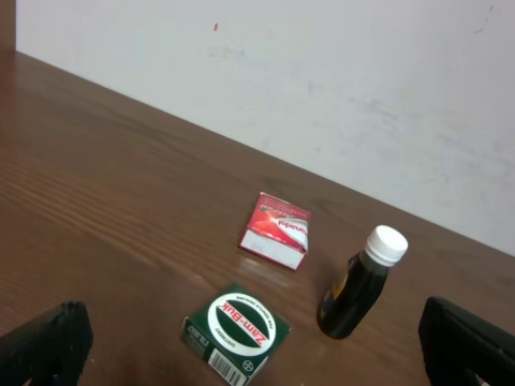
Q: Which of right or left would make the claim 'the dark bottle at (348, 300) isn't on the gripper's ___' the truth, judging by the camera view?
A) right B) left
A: B
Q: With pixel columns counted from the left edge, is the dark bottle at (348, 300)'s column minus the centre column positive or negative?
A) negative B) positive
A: B
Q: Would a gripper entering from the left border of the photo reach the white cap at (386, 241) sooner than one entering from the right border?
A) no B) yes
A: A
